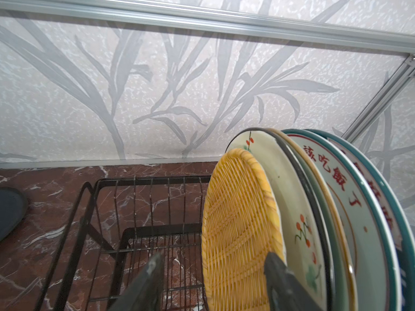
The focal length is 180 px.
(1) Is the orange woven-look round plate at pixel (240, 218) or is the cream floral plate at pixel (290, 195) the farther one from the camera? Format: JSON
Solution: {"estimate": "orange woven-look round plate"}
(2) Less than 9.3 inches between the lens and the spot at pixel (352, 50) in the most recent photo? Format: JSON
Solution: {"estimate": false}
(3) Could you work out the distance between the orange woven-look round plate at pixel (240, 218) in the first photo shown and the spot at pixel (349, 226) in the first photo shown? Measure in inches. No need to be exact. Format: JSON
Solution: {"estimate_in": 3}
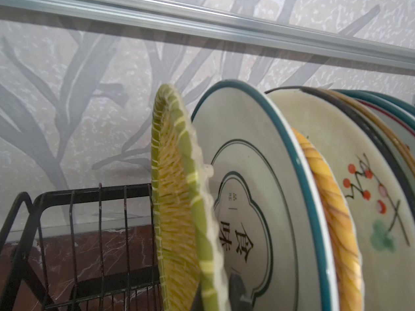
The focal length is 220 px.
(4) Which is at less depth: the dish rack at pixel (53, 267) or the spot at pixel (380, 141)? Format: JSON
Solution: {"estimate": "spot at pixel (380, 141)"}
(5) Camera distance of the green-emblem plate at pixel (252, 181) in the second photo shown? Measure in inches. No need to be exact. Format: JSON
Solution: {"estimate_in": 5}
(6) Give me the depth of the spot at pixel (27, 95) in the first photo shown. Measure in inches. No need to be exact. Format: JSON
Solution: {"estimate_in": 17}
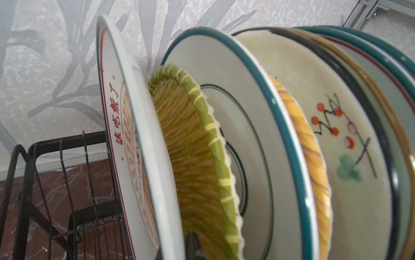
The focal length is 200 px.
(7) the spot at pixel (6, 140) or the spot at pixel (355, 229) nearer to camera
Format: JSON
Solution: {"estimate": "spot at pixel (355, 229)"}
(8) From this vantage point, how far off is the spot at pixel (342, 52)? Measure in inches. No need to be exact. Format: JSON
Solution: {"estimate_in": 5}
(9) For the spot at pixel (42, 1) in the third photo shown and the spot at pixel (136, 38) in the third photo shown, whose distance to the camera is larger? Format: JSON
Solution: {"estimate": "spot at pixel (136, 38) in the third photo shown"}
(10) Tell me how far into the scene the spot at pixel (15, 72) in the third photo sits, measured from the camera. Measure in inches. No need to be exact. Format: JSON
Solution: {"estimate_in": 12}
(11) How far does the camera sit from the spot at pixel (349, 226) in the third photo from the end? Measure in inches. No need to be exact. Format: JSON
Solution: {"estimate_in": 5}
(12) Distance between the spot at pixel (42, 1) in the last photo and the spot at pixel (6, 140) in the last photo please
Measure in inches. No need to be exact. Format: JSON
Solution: {"estimate_in": 11}
